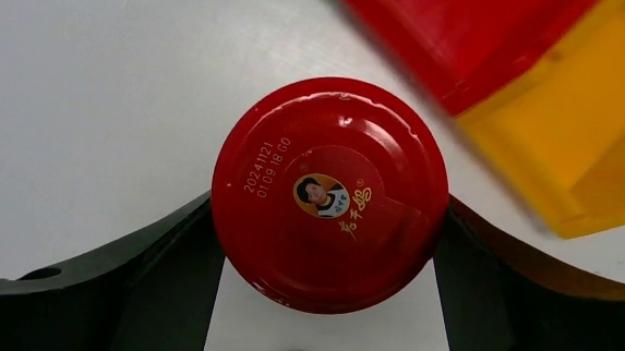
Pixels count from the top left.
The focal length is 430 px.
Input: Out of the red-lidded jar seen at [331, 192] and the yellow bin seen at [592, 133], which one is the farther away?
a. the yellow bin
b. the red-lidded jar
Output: a. the yellow bin
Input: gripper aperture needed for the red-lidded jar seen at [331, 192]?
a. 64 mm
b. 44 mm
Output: a. 64 mm
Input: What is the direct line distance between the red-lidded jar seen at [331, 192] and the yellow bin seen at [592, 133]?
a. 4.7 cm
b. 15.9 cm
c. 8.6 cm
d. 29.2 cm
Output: d. 29.2 cm
